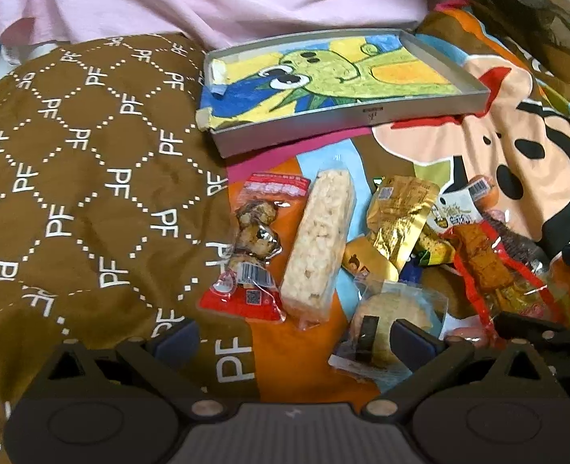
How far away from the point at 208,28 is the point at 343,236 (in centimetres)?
42.5

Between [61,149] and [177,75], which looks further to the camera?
[177,75]

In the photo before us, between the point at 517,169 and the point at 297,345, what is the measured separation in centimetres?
29.2

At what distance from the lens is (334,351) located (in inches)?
6.86

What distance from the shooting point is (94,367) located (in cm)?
6.6

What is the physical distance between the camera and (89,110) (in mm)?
261

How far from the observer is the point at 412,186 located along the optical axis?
0.225m

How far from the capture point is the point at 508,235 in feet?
0.677

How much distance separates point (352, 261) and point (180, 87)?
0.948 feet

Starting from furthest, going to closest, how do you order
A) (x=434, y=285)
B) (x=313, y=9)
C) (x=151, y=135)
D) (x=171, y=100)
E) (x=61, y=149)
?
(x=313, y=9) > (x=171, y=100) > (x=151, y=135) > (x=61, y=149) > (x=434, y=285)

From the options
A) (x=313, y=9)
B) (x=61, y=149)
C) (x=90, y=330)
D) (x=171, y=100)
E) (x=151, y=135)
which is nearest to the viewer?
(x=90, y=330)

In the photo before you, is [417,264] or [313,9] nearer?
[417,264]

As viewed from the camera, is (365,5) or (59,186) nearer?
(59,186)

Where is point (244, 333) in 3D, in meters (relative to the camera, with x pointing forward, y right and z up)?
(0.175, -0.026, -0.062)

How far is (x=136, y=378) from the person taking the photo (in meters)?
0.072

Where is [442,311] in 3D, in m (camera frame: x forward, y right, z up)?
(0.164, 0.099, -0.049)

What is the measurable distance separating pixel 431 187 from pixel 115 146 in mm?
300

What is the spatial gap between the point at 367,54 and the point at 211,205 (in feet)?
1.180

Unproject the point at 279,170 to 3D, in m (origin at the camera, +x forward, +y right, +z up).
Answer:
(0.285, -0.006, 0.059)

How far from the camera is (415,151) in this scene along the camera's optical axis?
299 mm

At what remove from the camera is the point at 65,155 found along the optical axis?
0.754ft

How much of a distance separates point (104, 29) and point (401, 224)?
1.740 ft

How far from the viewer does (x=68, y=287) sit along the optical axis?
0.182 metres
